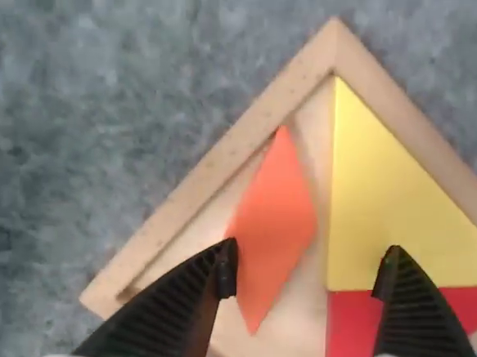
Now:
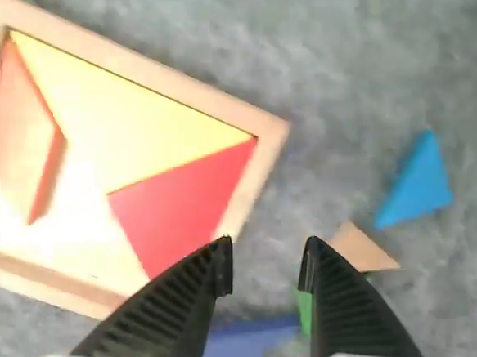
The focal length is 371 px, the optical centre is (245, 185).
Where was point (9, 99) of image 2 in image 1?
[277, 147]
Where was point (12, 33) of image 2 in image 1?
[333, 80]
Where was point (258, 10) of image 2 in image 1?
out of view
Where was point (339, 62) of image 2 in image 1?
out of view
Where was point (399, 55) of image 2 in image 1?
out of view
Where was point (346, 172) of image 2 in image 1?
out of view
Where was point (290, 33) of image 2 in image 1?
out of view
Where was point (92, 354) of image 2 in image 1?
on the gripper
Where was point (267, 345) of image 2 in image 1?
out of view
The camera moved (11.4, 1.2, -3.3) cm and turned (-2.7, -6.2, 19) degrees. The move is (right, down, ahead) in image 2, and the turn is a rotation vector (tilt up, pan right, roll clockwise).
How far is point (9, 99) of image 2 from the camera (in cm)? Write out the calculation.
In image 1: (277, 147)
Lens distortion: small
Without the rotation = (277, 147) rotated by (2.7, 6.2, -19) degrees = (300, 114)
Disparity in x = 300 − 9 = 291 px
Pixels from centre = 300 − 245 = 55 px
Depth = (focal length × move right − pixels from centre × move ahead) ÷ disparity = (371 × 11.4 − 55 × (-3.3)) ÷ 291 = (4229.4 − (-181.5)) ÷ 291 = 4410.9 ÷ 291 = 15.2 cm
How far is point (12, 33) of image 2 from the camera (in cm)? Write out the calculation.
In image 1: (333, 80)
Lens distortion: small
Without the rotation = (333, 80) rotated by (2.7, 6.2, -19) degrees = (333, 27)
Disparity in x = 333 − 12 = 321 px
Pixels from centre = 333 − 245 = 88 px
Depth = (focal length × move right − pixels from centre × move ahead) ÷ disparity = (371 × 11.4 − 88 × (-3.3)) ÷ 321 = (4229.4 − (-290.4)) ÷ 321 = 4519.8 ÷ 321 = 14.1 cm
